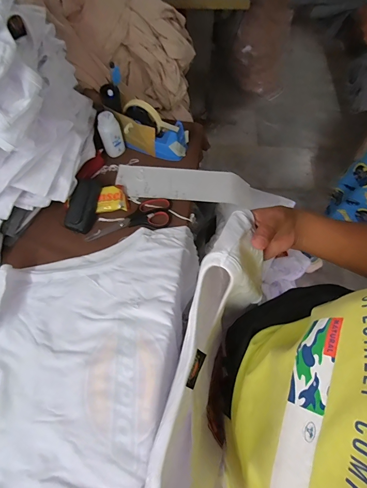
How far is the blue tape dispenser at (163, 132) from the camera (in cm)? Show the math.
Edge pixels: (115, 113), (186, 154)
Physical size ≈ 18.0 cm
Size in the image = √((186 - 115)² + (154 - 113)²) = 82 px
Focal length ≈ 290 px
Distance = focal length × physical size / size in the image = 290 × 18.0 / 82 = 63.7 cm
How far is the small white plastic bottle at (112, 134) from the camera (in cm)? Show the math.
Edge pixels: (102, 111), (118, 156)
Physical size ≈ 10.6 cm
Size in the image = √((118 - 102)² + (156 - 111)²) = 48 px
Distance = focal length × physical size / size in the image = 290 × 10.6 / 48 = 64.0 cm
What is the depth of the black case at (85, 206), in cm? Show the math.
Edge pixels: (91, 178), (77, 233)
Physical size ≈ 11.6 cm
Size in the image = √((91 - 77)² + (233 - 178)²) = 57 px
Distance = focal length × physical size / size in the image = 290 × 11.6 / 57 = 59.0 cm
